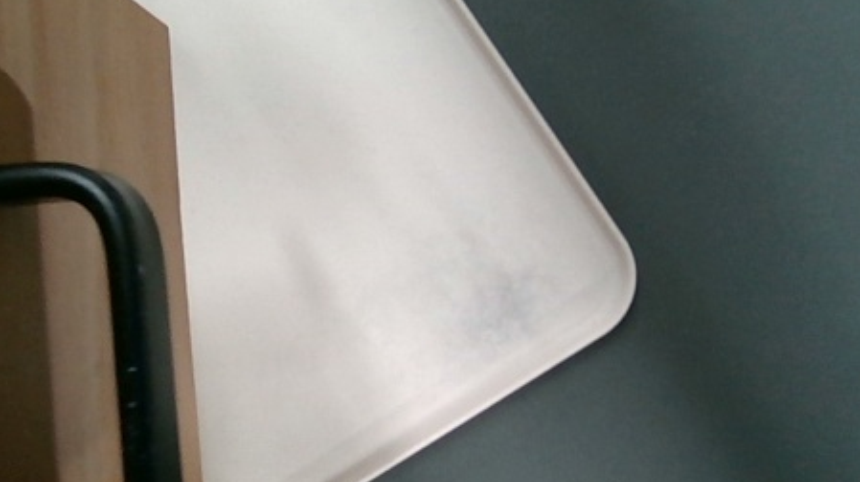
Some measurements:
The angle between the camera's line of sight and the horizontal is 85 deg.
